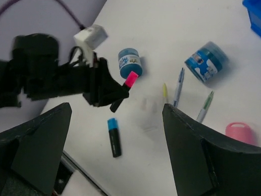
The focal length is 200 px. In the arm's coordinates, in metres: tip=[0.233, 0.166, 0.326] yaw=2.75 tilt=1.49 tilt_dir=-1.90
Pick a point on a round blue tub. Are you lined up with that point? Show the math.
Round blue tub: at (129, 62)
Where the gripper would land, going straight down: (225, 171)
Offset right in the picture ≈ -0.157 m
Offset up in the picture ≈ 0.285 m
Picture right, in the arm's axes = (cos(yaw), sin(yaw)) = (cos(2.75), sin(2.75)) = (-0.924, 0.382)
Picture up, in the arm's axes = (-sin(yaw), cos(yaw)) = (-0.382, -0.924)
Move = offset right · picture right + offset up · picture up = -0.157 · (-0.924, 0.382) + 0.285 · (-0.382, -0.924) = (0.036, -0.323) m
New position = tip + move = (0.233, 0.166) + (0.036, -0.323) = (0.269, -0.157) m
Distance to move = √(0.036² + (-0.323)²) = 0.325 m
Lined up (within 0.02 m)? 0.325 ≥ 0.02, so no
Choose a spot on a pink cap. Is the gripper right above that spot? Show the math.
Pink cap: at (128, 83)
Where the gripper would land, going straight down: (225, 171)
Offset right in the picture ≈ -0.126 m
Offset up in the picture ≈ 0.176 m
Picture right, in the arm's axes = (cos(yaw), sin(yaw)) = (cos(2.75), sin(2.75)) = (-0.924, 0.382)
Picture up, in the arm's axes = (-sin(yaw), cos(yaw)) = (-0.382, -0.924)
Move = offset right · picture right + offset up · picture up = -0.126 · (-0.924, 0.382) + 0.176 · (-0.382, -0.924) = (0.049, -0.211) m
New position = tip + move = (0.233, 0.166) + (0.049, -0.211) = (0.282, -0.045) m
Distance to move = √(0.049² + (-0.211)²) = 0.217 m
Lined up (within 0.02 m)? 0.217 ≥ 0.02, so no
